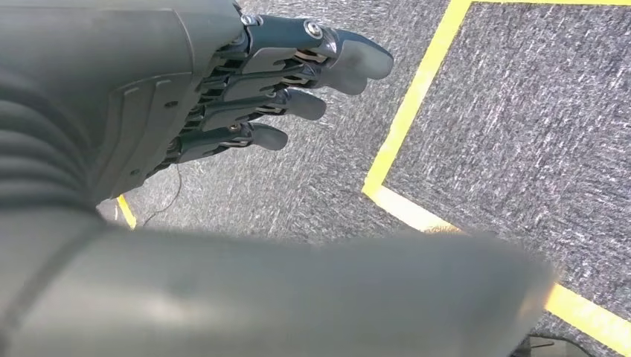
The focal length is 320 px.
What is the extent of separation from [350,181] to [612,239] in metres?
0.437

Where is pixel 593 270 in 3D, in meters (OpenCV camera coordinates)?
(0.385, 0.131, 0.440)

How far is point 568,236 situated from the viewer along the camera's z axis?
46.1cm

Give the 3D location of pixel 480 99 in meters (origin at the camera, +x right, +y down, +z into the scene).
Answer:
(0.290, -0.136, 0.562)

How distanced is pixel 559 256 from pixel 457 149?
22.4 centimetres

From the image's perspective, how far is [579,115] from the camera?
470 mm

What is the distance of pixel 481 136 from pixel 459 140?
37 millimetres

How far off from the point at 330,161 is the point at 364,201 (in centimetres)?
13.3

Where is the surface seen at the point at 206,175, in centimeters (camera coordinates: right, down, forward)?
(-36.3, -0.3, 106.7)

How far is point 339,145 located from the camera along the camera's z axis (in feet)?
2.435

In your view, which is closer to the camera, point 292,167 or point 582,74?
point 582,74

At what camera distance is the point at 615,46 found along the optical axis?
0.454 m

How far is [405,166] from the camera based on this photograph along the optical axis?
2.082ft

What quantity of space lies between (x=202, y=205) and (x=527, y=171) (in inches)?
35.88

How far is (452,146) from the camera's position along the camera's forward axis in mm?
583

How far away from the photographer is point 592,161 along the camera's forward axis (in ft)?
1.489

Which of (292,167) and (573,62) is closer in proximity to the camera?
(573,62)

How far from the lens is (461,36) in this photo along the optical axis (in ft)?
1.952

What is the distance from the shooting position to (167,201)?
120.6 centimetres

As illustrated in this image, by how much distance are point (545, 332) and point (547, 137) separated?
11.42 inches
